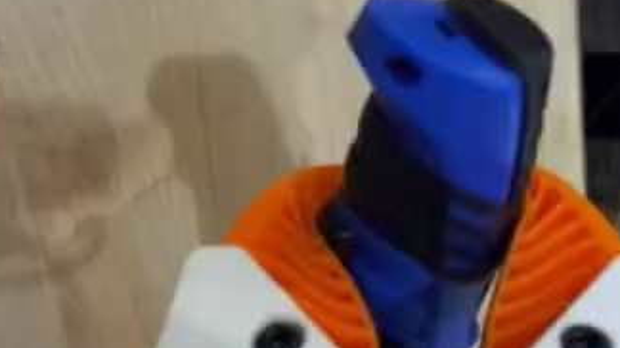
- What's the camera's distance to the spot at [232, 94] in cm?
- 22 centimeters.
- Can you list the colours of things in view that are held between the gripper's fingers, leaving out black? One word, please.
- Blue
- From the camera, how far is the spot at [433, 109] in cm?
- 12 centimeters.
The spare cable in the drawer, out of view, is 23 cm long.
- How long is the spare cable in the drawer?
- 23 cm
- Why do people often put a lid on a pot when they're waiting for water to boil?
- A lid traps heat, so the water boils sooner.
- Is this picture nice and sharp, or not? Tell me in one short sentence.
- The picture is blurry and lacks fine detail.
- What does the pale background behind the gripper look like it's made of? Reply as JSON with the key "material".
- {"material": "wood"}
